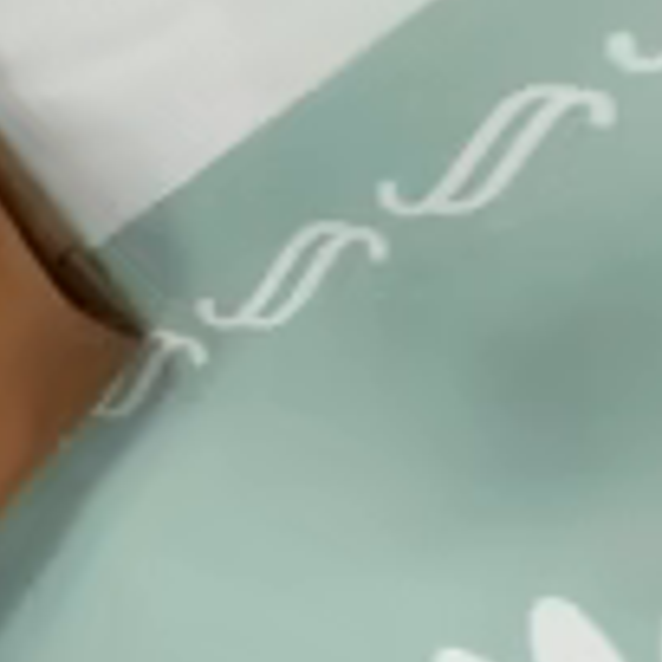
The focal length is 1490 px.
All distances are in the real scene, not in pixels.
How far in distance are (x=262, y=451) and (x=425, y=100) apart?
0.065 metres

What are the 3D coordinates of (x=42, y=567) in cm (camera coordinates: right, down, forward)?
(-5.4, 4.5, 27.5)

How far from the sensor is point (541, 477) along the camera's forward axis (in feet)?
0.695

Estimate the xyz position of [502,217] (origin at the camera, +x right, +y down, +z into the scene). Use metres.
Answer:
(0.023, -0.015, 0.204)

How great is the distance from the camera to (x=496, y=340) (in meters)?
0.209

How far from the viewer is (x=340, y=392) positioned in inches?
8.94

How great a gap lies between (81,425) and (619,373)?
3.97 inches

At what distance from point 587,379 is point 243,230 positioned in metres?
0.057

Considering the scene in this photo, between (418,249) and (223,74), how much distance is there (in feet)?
0.122

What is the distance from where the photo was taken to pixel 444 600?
0.229 meters

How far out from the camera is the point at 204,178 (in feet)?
0.747

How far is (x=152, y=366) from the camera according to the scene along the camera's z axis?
24.5cm

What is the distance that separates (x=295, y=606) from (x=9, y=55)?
0.328ft

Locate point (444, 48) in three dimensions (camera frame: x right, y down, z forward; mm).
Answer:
(14, -36, 201)

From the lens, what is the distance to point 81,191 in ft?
0.787

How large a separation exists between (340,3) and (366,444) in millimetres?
65

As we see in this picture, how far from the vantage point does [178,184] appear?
0.230 m

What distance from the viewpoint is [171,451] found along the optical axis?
0.249m
